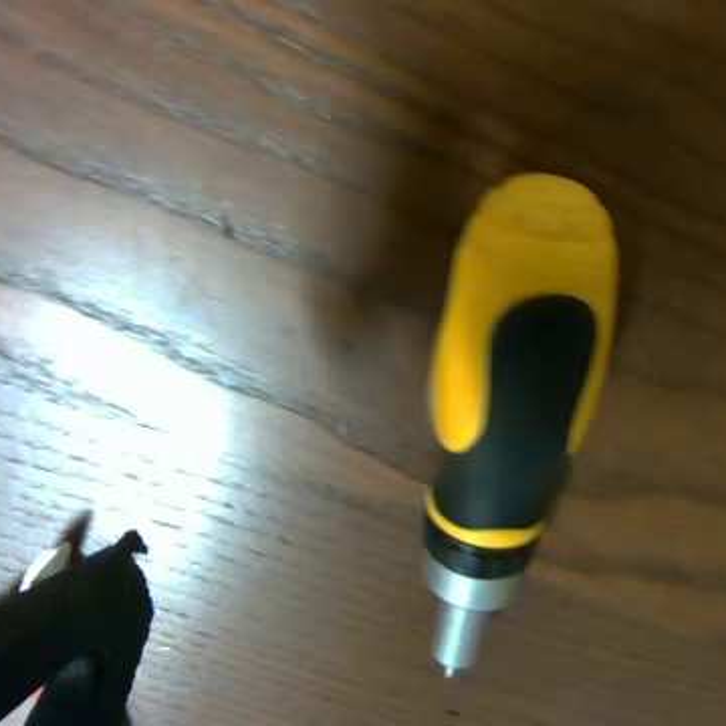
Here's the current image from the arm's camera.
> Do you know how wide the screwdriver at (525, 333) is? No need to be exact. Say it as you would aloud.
three centimetres
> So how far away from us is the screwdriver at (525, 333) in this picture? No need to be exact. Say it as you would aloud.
ten centimetres
